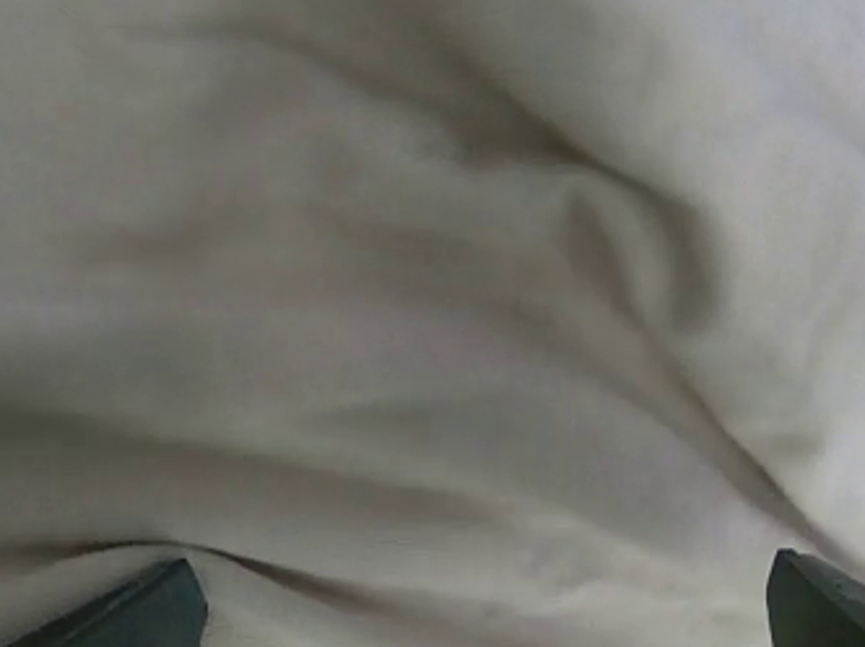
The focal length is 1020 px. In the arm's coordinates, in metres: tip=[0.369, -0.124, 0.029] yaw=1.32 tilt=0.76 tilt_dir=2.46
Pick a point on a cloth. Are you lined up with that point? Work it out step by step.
Cloth: pixel (468, 240)
Spot straight below the gripper: (436, 552)
Gap right in the picture ≈ 0.006 m
Gap up in the picture ≈ 0.049 m
Picture right, in the arm's axes = (cos(yaw), sin(yaw)) = (cos(1.32), sin(1.32)) = (0.248, 0.969)
Picture up, in the arm's axes = (-sin(yaw), cos(yaw)) = (-0.969, 0.248)
Move = gap right · picture right + gap up · picture up = 0.006 · (0.248, 0.969) + 0.049 · (-0.969, 0.248) = (-0.046, 0.018) m
Target = tip + move = (0.369, -0.124) + (-0.046, 0.018) = (0.323, -0.106) m
Distance to move = √((-0.046)² + 0.018²) = 0.049 m
Lined up (within 0.02 m)? 0.049 ≥ 0.02, so no
